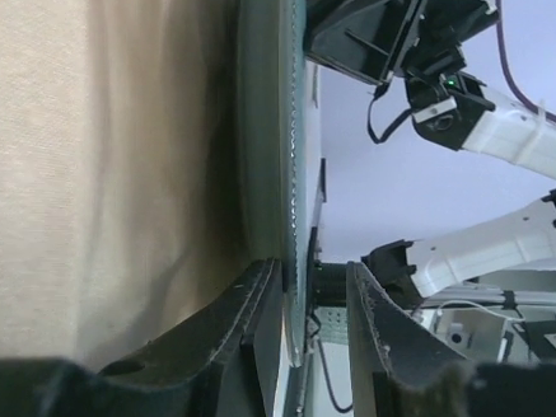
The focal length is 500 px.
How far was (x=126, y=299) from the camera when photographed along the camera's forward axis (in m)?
0.117

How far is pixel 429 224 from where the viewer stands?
3.231 feet

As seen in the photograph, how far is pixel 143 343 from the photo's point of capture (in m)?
0.126

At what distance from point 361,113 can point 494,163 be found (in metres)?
0.268

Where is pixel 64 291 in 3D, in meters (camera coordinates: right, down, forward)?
(-0.038, 0.015, 0.093)

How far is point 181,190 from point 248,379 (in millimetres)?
77

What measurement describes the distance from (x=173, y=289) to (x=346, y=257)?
36.71 inches

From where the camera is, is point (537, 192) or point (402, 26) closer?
point (402, 26)

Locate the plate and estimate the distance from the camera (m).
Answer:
(264, 93), 0.161 m

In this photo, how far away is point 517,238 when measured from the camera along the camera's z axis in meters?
0.577

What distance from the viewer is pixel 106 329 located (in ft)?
0.355

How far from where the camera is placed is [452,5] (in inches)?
16.13

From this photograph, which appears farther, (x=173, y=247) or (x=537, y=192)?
(x=537, y=192)

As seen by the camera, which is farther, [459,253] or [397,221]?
[397,221]

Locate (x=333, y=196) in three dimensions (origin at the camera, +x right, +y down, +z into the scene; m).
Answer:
(0.111, -0.024, 0.974)

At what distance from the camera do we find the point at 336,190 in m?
0.967

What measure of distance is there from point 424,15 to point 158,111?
36.1cm

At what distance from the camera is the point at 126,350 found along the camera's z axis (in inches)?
4.63
